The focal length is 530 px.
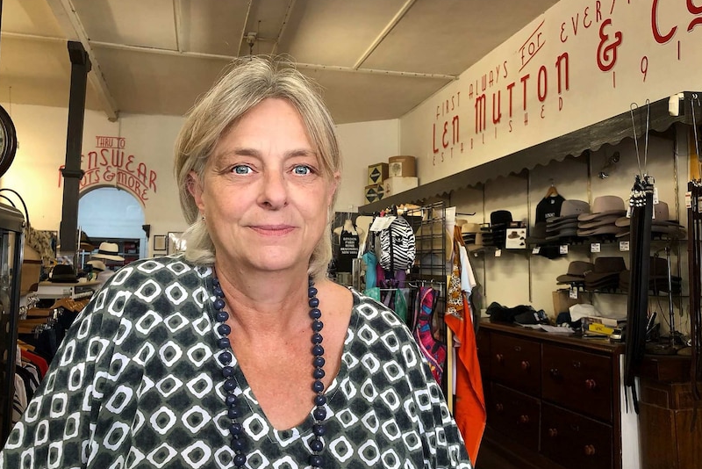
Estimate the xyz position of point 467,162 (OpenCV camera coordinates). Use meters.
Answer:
(1.34, -0.83, 6.09)

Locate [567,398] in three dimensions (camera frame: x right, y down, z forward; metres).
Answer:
(1.43, 1.08, 3.47)

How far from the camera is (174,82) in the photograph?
688 centimetres

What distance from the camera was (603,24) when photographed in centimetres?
403

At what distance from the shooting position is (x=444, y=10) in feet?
15.7

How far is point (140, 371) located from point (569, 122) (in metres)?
4.24

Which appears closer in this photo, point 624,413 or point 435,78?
point 624,413

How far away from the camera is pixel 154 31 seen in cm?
533

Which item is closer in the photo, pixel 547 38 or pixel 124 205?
pixel 547 38

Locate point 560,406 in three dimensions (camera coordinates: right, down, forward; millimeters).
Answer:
(1413, 1158, 3545)

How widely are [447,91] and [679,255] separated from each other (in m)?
3.93

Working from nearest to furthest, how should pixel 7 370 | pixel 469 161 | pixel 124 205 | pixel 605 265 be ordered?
pixel 7 370 → pixel 605 265 → pixel 469 161 → pixel 124 205

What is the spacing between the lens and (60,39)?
18.4ft

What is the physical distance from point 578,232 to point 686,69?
1221 millimetres

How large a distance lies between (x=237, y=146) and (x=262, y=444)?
560 mm

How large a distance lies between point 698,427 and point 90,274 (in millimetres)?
5822

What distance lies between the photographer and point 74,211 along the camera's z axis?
5.21 m

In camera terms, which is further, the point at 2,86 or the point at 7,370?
the point at 2,86

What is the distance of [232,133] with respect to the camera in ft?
3.44

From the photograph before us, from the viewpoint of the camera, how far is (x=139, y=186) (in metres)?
8.39

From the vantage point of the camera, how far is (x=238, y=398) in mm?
977

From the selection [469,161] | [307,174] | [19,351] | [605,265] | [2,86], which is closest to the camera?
[307,174]

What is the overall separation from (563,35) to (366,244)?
2470 mm
